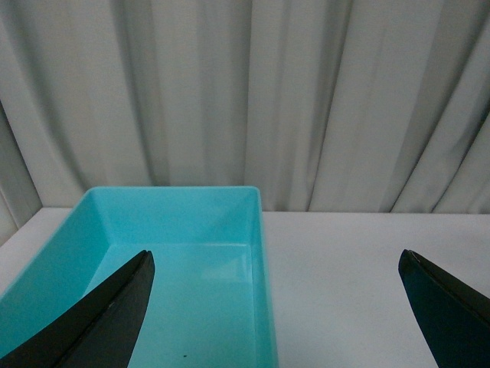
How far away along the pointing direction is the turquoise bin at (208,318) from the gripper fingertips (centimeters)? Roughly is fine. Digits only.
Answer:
16
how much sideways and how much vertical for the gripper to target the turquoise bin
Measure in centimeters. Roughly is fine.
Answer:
5 to the left, 25 down
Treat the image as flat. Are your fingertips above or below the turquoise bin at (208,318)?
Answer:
above
